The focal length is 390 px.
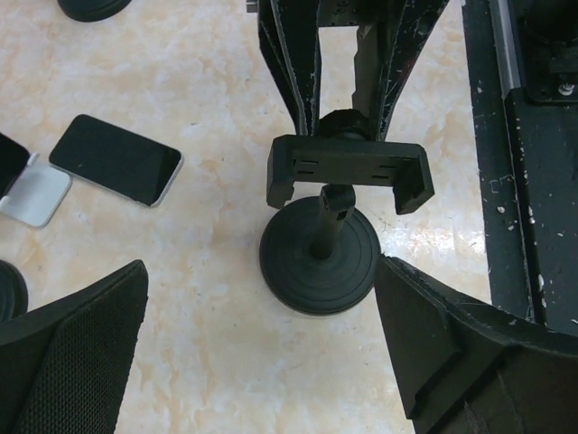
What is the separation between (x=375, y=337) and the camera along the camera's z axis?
0.349 m

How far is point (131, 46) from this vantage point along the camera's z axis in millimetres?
487

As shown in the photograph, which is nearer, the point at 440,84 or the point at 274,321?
the point at 274,321

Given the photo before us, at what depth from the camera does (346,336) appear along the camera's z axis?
0.350m

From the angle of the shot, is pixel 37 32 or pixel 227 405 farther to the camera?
pixel 37 32

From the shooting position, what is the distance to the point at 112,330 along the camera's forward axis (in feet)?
0.352

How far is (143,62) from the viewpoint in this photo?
476 millimetres

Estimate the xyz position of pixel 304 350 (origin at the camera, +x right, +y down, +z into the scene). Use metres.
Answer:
(0.013, 0.118, 0.347)

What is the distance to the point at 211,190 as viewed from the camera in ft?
1.336

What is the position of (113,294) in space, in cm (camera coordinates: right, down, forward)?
(-5.0, 2.2, 10.8)

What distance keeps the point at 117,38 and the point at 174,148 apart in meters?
0.200

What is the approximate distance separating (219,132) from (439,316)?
14.64 inches

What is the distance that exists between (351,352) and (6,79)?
532mm

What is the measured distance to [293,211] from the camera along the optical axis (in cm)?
38.5

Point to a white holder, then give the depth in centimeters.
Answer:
[37, 194], 40.7 centimeters

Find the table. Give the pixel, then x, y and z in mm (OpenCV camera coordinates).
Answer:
(219, 108), at (-80, -124, 444)

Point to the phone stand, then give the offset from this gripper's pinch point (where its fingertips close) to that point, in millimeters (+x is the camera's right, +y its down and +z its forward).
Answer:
(346, 172), offset (36, -40, 36)

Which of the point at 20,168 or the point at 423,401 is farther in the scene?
the point at 20,168

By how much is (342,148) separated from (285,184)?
0.100 ft

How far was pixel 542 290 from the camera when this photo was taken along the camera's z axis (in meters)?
0.355
